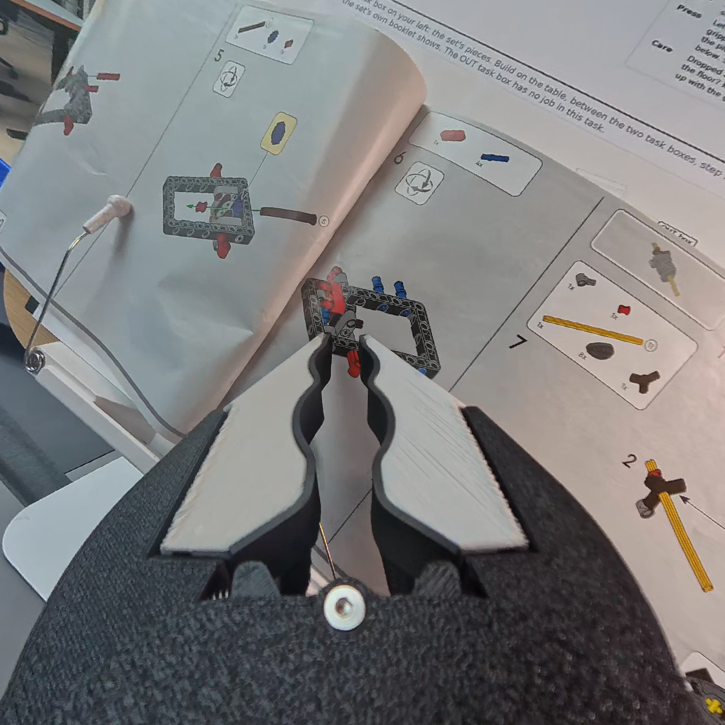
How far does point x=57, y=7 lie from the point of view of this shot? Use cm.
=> approximately 241.4 cm
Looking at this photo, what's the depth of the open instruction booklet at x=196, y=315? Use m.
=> approximately 0.168 m
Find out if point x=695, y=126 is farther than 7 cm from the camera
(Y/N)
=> Y
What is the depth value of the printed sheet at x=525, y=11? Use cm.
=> approximately 17.0 cm
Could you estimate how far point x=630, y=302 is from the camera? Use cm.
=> approximately 14.2 cm
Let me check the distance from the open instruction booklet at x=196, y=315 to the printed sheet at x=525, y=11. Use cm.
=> approximately 20.1 cm
